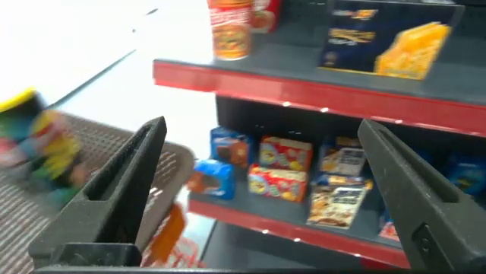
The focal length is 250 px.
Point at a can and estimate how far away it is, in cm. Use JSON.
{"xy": [230, 11], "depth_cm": 37.4}
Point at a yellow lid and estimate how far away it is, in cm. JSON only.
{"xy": [16, 101], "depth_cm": 21.1}
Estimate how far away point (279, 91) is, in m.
0.40
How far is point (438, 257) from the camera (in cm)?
7.4
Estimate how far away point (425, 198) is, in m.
0.08
